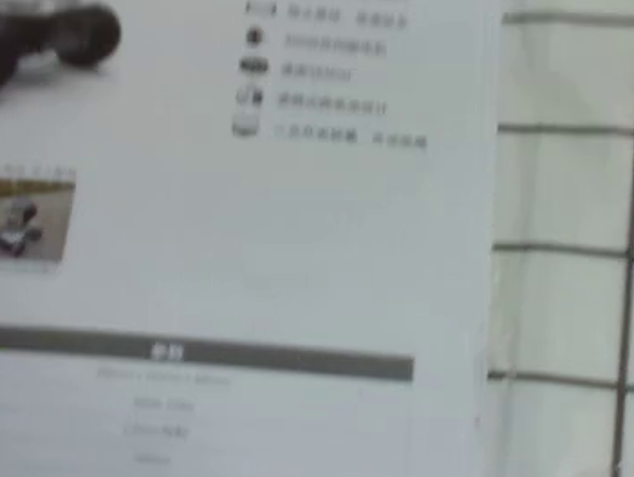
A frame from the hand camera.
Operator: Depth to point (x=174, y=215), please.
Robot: About 0.337 meters from the camera.
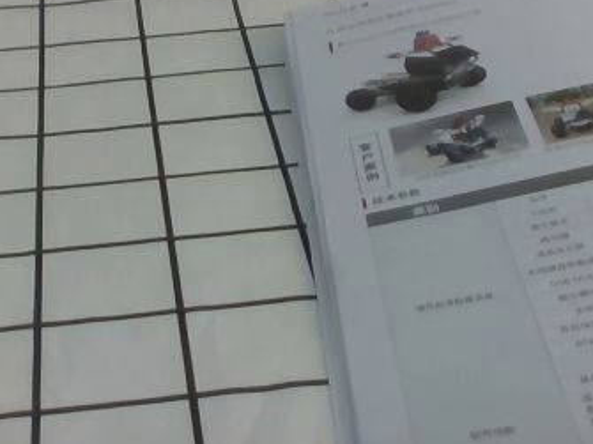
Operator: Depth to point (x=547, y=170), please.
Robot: About 0.397 meters from the camera.
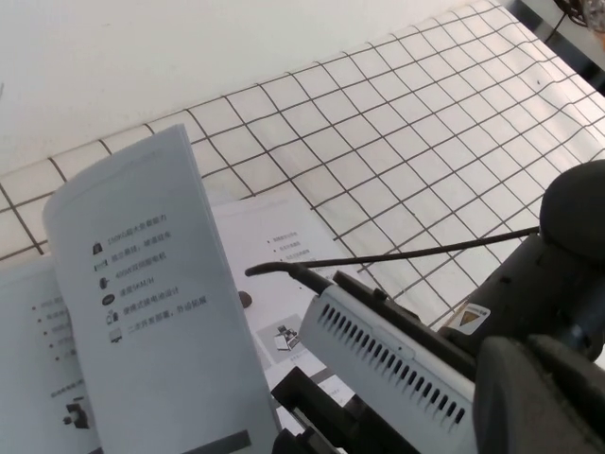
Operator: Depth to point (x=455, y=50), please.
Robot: About 0.853 meters from the camera.
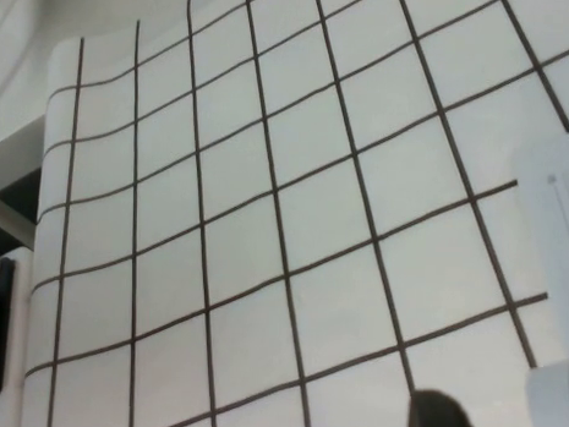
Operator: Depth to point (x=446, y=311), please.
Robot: About 0.268 meters from the camera.
